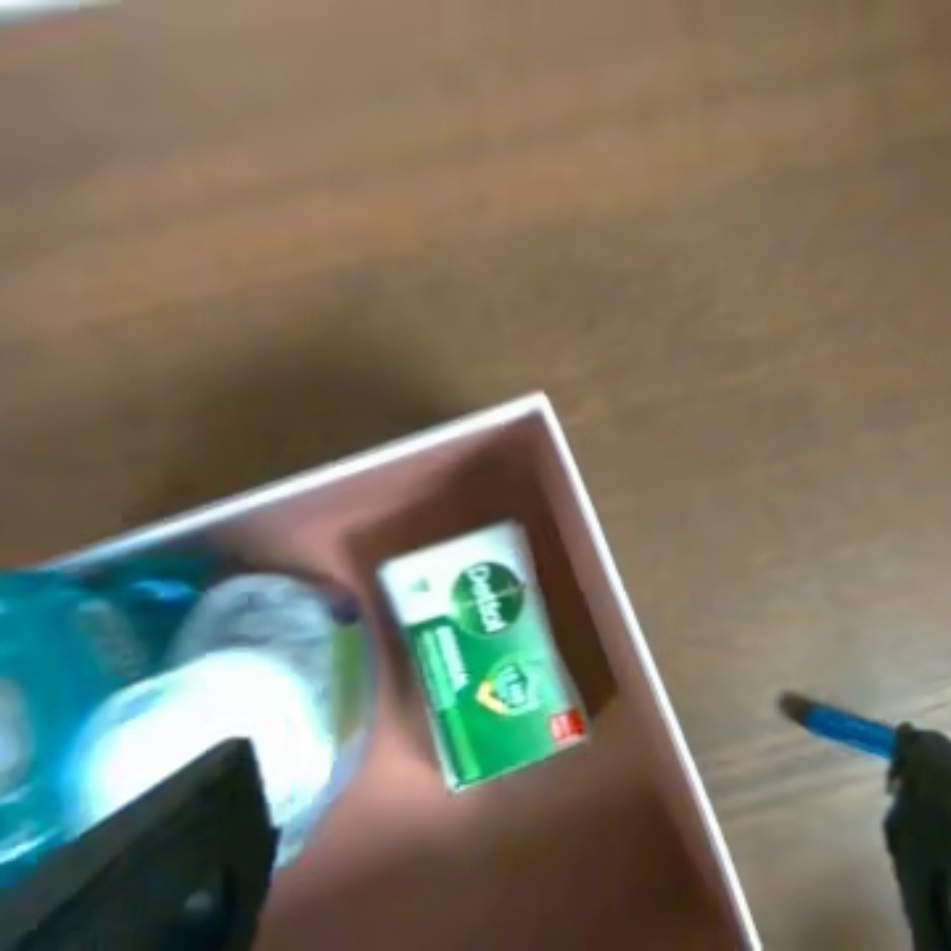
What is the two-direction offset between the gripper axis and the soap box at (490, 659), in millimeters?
left by 36 mm / down by 128 mm

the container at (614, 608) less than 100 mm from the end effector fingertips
no

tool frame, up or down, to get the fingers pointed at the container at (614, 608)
down

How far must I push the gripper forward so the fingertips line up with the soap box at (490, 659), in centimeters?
~18.5 cm

